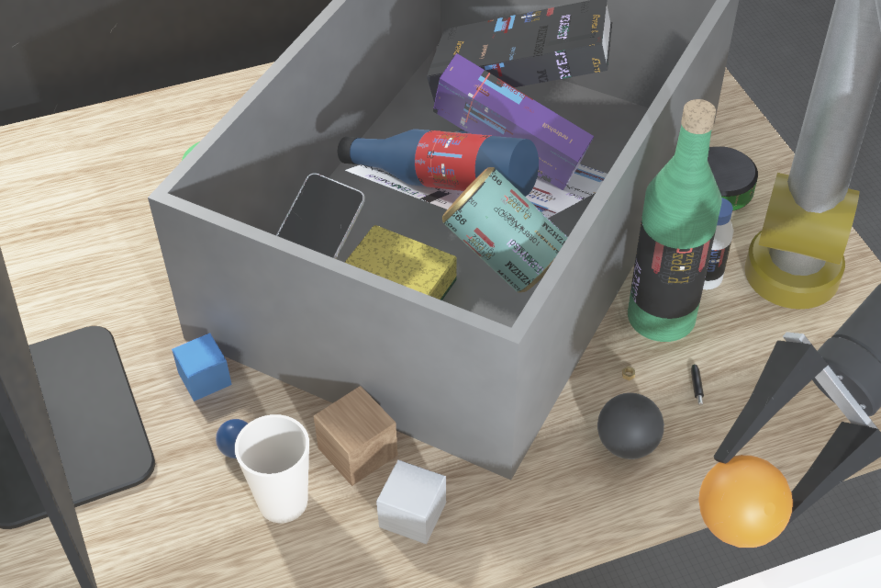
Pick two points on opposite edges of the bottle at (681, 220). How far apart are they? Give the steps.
Actual span ≈ 7.5 cm
Opposite edges: (642, 213), (716, 227)
Span in pixels = √((716 − 642)² + (227 − 213)²) = 75 px
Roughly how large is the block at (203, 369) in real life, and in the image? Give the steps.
Actual span ≈ 5.9 cm
Opposite edges: (191, 341), (213, 392)
Span in pixels = √((213 − 191)² + (392 − 341)²) = 56 px
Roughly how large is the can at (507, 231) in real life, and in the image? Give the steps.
Actual span ≈ 10.9 cm
Opposite edges: (464, 191), (547, 268)
Span in pixels = √((547 − 464)² + (268 − 191)²) = 113 px
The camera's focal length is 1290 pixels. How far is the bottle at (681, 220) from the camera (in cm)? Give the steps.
Distance from the camera = focal length × actual span / span in pixels = 1290 × 7.5 / 75 = 129.0 cm
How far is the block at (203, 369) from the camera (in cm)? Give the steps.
Distance from the camera = focal length × actual span / span in pixels = 1290 × 5.9 / 56 = 135.9 cm
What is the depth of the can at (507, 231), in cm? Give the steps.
Distance from the camera = focal length × actual span / span in pixels = 1290 × 10.9 / 113 = 124.4 cm
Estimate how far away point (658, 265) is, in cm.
133.1
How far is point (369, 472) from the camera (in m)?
1.31
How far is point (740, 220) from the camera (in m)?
1.53
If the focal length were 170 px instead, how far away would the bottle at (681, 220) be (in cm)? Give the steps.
Distance from the camera = focal length × actual span / span in pixels = 170 × 7.5 / 75 = 17.0 cm
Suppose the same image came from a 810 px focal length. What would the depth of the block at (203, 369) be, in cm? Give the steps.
Distance from the camera = focal length × actual span / span in pixels = 810 × 5.9 / 56 = 85.3 cm
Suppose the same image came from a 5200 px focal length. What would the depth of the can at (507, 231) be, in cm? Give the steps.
Distance from the camera = focal length × actual span / span in pixels = 5200 × 10.9 / 113 = 501.6 cm
